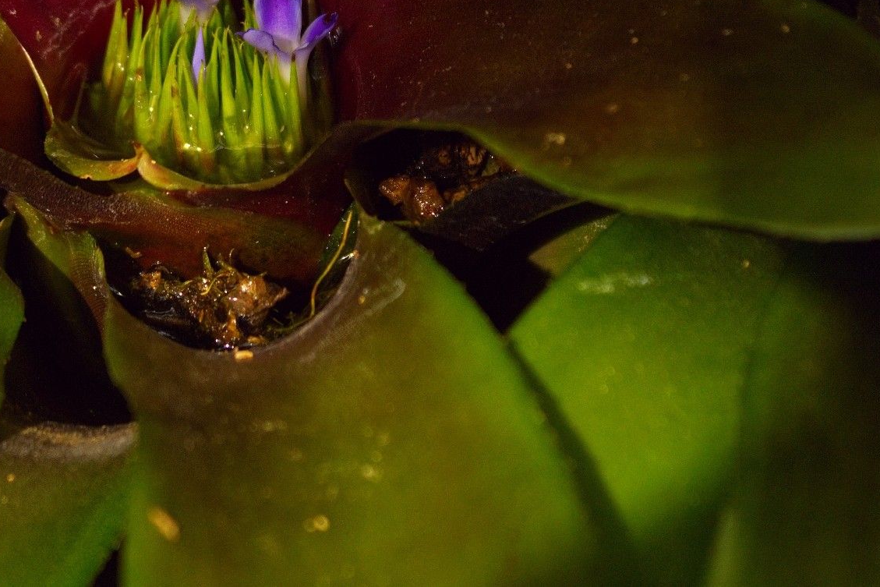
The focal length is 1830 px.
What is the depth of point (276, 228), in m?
0.292
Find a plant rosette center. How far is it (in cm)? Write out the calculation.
Pixel: (202, 82)
Edges: (55, 163), (330, 13)
Size in the image = √((330 - 55)² + (163 - 13)²) = 313 px
Actual size ≈ 5.1 cm
Depth = focal length · actual size / size in the image = 1830 · 5.1 / 313 = 29.8 cm
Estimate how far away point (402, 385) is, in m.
0.251
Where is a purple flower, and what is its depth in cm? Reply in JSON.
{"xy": [284, 29], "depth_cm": 29.1}
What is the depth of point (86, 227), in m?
0.294
